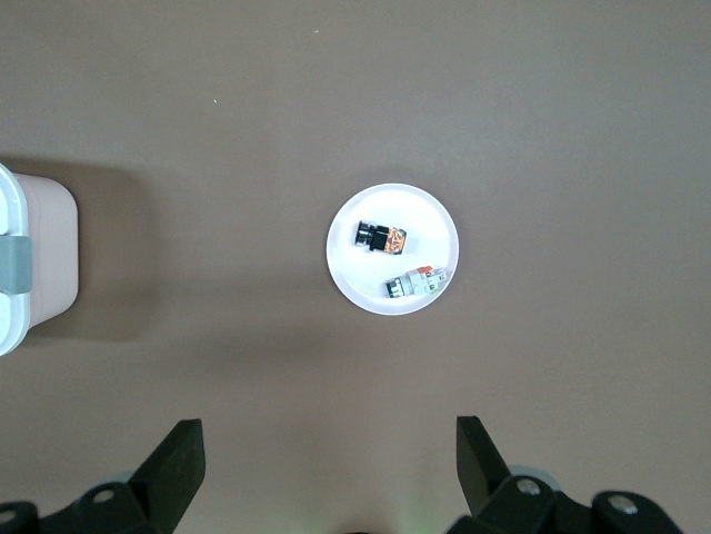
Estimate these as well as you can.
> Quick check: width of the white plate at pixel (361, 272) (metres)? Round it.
0.18 metres
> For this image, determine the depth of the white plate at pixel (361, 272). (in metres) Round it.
0.62 metres
